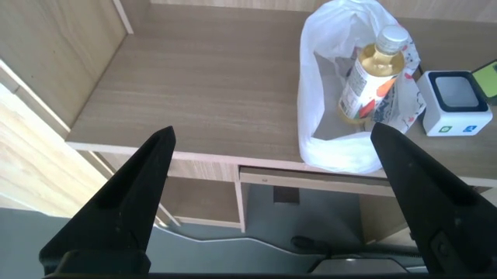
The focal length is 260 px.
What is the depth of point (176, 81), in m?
0.530
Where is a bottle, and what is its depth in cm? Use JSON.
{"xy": [369, 74], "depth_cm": 38.4}
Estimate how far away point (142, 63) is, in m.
0.561
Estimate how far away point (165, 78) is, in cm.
53.6
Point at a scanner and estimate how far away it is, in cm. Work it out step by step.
Pixel: (458, 108)
Edge pixels: (455, 70), (456, 136)
Apparent span = √((456 - 455)² + (136 - 70)²) = 66 px
Real span ≈ 12.0 cm
Distance = focal length × real span / apparent span = 260 × 12.0 / 66 = 47.3 cm
